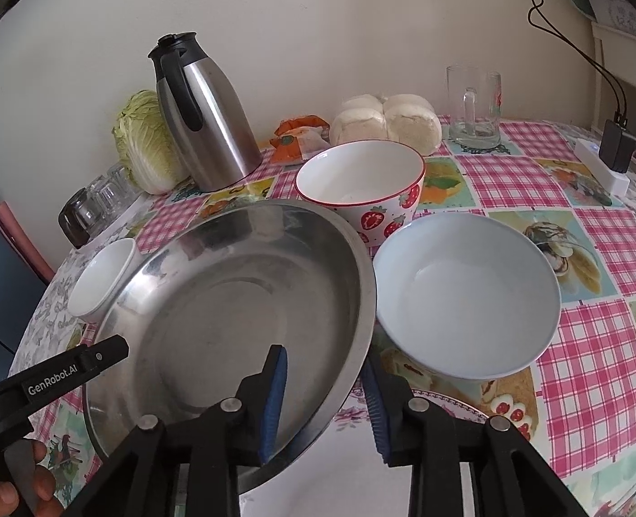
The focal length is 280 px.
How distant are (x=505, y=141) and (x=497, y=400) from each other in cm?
39.9

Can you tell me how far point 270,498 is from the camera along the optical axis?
0.115 m

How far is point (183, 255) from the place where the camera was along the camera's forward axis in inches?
9.40

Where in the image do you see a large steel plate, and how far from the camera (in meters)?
[232, 315], 0.196 meters

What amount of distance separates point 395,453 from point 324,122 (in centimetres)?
47.3

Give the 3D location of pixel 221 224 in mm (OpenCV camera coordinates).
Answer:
(-87, -32, 241)

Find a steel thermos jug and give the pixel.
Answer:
(205,116)

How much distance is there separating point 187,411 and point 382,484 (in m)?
0.131

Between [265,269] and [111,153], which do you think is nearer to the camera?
[265,269]

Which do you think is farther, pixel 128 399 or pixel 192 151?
pixel 192 151

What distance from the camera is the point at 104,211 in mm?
471

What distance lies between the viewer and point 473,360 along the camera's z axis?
129 millimetres

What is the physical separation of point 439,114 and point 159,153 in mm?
543

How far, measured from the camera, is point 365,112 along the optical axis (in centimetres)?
31.2

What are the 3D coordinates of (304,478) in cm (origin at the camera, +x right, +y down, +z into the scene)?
(-0.9, 12.6, 12.3)

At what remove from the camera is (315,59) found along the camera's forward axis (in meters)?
0.430

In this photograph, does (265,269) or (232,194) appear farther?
(232,194)

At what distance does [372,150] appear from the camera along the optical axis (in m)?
0.266

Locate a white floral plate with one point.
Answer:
[345, 491]

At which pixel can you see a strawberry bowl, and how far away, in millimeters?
(363, 188), 291 millimeters

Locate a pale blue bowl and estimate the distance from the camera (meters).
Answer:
(463, 297), 0.161 meters

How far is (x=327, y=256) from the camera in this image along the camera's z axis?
18.7cm

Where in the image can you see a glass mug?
(474,107)
